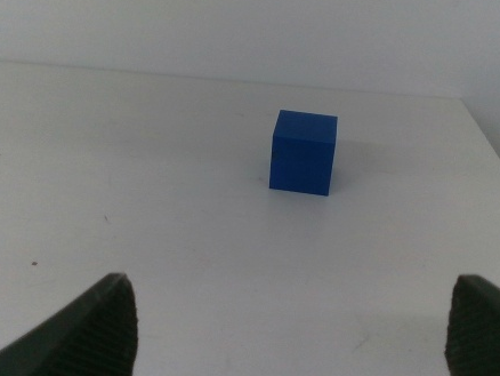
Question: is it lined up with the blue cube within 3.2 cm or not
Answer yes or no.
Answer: no

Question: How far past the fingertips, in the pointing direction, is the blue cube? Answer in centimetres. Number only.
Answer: 29.9

